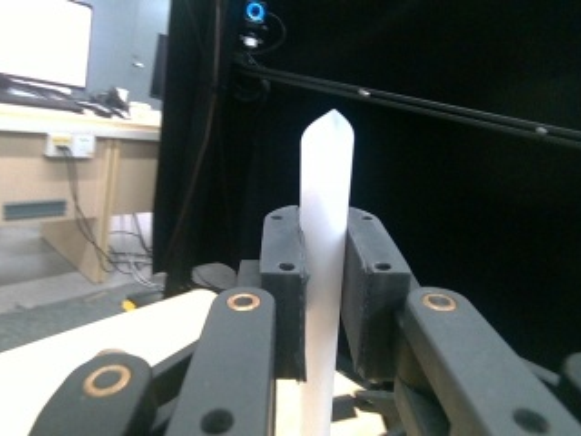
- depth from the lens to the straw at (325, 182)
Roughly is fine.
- Around 10 cm.
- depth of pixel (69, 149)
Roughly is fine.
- Around 140 cm.
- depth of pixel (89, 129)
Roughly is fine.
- Around 144 cm.
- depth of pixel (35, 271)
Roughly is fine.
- Around 165 cm.
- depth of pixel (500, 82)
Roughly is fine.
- Around 105 cm.
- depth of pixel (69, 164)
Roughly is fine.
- Around 143 cm.
